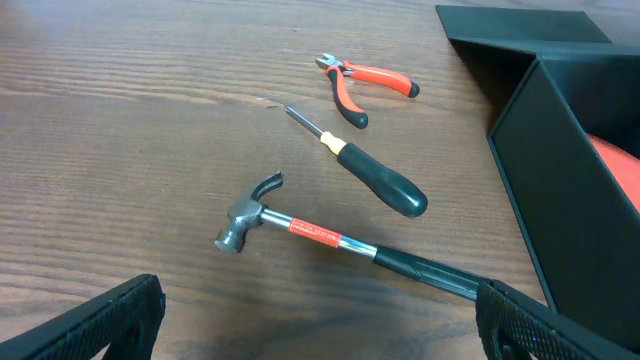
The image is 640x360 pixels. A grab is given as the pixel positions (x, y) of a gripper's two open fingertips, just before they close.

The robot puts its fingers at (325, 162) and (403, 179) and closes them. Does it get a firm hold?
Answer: No

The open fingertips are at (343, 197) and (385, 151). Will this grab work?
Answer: Yes

